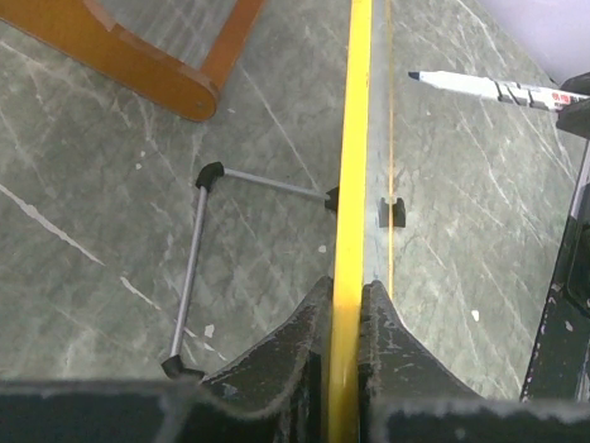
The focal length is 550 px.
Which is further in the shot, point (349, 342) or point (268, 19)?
point (268, 19)

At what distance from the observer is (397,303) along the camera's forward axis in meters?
0.44

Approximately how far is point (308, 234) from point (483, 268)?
0.620ft

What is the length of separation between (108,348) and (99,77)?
0.19 metres

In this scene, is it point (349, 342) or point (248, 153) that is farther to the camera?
point (248, 153)

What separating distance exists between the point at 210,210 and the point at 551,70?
626 millimetres

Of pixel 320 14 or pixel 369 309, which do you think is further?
pixel 320 14

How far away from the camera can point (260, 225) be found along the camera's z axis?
41.0cm

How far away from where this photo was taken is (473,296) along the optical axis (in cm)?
48.3

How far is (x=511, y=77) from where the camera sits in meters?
0.67

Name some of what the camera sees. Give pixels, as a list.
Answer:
- thin wire stand (192, 261)

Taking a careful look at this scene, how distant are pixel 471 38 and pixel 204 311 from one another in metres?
0.50

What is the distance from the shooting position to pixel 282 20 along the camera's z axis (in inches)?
20.19

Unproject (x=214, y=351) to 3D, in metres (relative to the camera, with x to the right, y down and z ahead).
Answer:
(-0.050, 0.082, 0.356)

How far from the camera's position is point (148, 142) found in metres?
0.40

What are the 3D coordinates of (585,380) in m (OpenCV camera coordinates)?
(0.286, 0.157, 0.500)

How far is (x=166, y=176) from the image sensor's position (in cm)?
39.2

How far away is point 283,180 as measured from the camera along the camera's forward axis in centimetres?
43.7
